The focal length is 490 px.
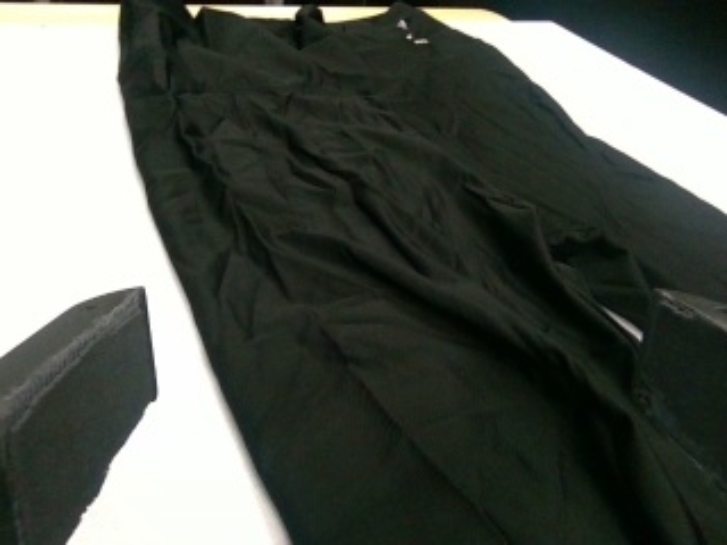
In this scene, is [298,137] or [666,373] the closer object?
[666,373]

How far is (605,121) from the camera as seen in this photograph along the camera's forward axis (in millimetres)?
448

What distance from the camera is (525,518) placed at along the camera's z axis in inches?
6.56

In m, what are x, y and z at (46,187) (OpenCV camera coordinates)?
(-0.149, -0.040, 0.227)

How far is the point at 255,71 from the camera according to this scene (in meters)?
0.351

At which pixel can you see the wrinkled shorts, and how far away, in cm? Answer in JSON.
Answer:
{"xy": [357, 228], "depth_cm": 25.8}

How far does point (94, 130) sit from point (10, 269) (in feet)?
0.352

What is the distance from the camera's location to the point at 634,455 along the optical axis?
7.18 inches

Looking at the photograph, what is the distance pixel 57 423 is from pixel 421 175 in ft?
0.876

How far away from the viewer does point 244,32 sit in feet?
1.257

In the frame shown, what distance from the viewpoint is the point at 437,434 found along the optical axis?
181mm

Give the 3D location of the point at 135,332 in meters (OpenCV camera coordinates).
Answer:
(-0.037, 0.010, 0.079)

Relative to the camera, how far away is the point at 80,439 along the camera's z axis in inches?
2.56

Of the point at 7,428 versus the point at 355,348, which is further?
the point at 355,348

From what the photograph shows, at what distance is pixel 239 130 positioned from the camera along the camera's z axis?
11.69 inches

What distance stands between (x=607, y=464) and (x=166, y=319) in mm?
177

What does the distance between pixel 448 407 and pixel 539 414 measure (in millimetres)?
38
